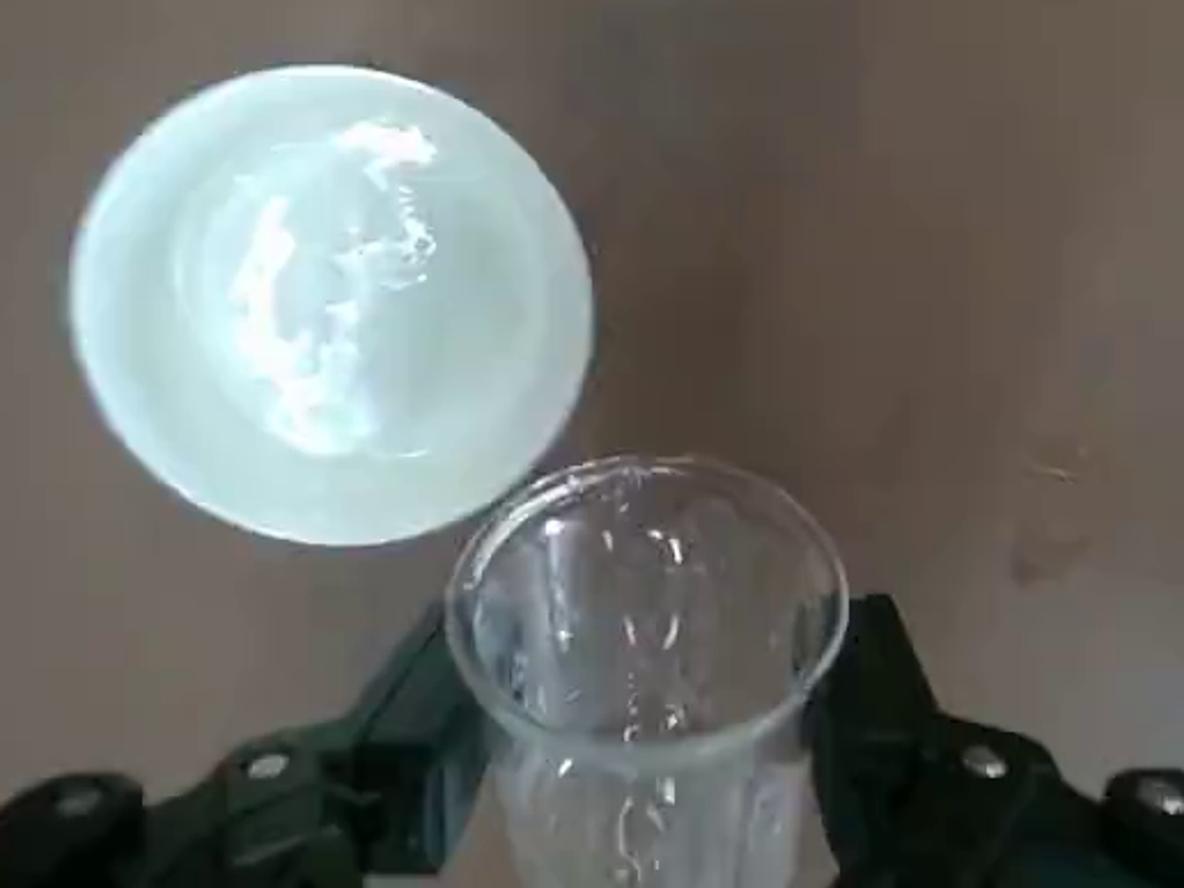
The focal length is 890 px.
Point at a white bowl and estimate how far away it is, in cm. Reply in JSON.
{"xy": [331, 304], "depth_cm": 24.9}
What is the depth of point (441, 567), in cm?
28.1
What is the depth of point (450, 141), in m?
0.223
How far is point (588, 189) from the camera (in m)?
0.272
